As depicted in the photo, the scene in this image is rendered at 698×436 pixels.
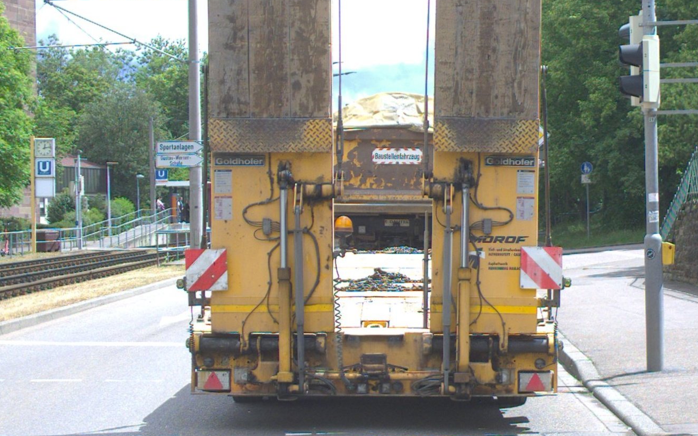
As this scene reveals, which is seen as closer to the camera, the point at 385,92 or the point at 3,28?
the point at 385,92

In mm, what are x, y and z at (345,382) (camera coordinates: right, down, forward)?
(-26, 1088, 12123)

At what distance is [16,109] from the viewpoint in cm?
7241

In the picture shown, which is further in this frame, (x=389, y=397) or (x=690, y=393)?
(x=690, y=393)

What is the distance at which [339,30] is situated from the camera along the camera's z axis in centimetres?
1187

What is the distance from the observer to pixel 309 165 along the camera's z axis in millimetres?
12082

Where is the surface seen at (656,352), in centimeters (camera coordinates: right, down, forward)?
(305, 133, 1798)

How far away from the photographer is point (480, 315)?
11.8 meters

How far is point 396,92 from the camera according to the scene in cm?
2341

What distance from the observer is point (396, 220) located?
23.7 metres

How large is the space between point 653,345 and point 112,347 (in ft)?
19.5

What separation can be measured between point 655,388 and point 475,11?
4.60 metres

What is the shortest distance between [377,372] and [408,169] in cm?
1099

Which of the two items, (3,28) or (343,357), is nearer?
(343,357)

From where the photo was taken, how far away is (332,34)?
11849mm

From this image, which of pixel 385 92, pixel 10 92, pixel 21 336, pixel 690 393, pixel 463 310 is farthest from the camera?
pixel 10 92

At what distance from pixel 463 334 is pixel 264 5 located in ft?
8.23

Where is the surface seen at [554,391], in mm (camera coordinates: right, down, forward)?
(1632, 1370, 14365)

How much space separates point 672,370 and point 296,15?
579 cm

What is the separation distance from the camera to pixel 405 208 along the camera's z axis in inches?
902

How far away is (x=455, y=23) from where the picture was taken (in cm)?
1188

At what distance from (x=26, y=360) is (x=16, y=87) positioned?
5909 cm

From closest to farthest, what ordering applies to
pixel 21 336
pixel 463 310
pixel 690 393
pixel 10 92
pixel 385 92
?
pixel 463 310 < pixel 690 393 < pixel 21 336 < pixel 385 92 < pixel 10 92
